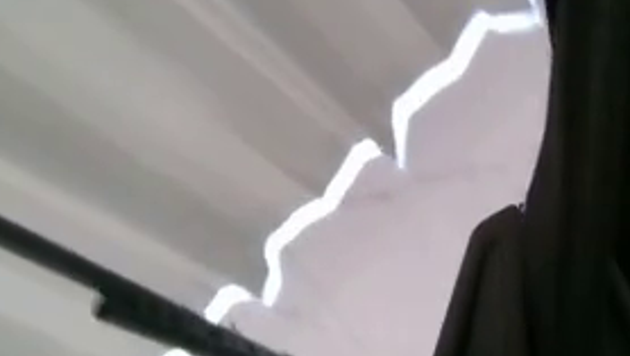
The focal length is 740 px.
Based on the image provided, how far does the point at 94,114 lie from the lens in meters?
1.360

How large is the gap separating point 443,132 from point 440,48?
0.185 meters

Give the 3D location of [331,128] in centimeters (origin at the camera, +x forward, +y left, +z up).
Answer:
(157.2, -4.1, 10.1)

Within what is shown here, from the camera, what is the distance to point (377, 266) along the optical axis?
4.868 feet

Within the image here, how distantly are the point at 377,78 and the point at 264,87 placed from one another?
24.2cm

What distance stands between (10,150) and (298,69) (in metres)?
0.502

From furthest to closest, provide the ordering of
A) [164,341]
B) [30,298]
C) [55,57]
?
[30,298], [55,57], [164,341]

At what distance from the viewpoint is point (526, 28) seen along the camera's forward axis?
154.1 cm

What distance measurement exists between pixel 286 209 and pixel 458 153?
1.305 feet

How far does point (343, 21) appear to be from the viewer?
4.813 feet

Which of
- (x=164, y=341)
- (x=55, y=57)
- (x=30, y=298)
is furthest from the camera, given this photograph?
(x=30, y=298)

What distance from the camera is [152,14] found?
1.318m

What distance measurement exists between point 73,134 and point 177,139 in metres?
0.178

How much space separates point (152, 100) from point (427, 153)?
538 millimetres

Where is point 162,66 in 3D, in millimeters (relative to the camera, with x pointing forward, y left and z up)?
(1368, 252, 186)

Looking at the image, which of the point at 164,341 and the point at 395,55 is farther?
the point at 395,55

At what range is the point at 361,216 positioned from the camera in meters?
1.574

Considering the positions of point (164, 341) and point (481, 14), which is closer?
point (164, 341)

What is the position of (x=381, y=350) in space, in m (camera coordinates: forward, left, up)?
(1.376, -0.126, -0.325)

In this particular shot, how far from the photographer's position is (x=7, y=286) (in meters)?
1.439

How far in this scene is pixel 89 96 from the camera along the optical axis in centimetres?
134.4

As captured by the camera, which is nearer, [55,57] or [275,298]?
[55,57]

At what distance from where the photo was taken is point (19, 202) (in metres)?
1.353
